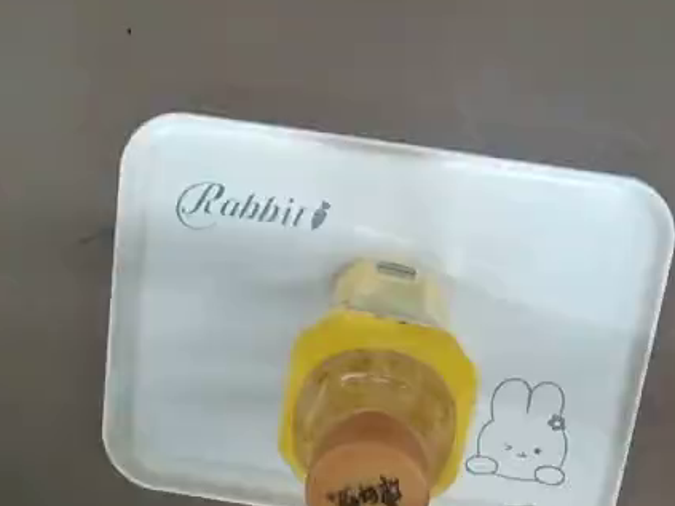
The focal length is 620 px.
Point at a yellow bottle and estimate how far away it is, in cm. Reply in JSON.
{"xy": [382, 382], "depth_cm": 17.0}
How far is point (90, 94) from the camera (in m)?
0.34
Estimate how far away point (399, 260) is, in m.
0.35
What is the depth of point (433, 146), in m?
0.34
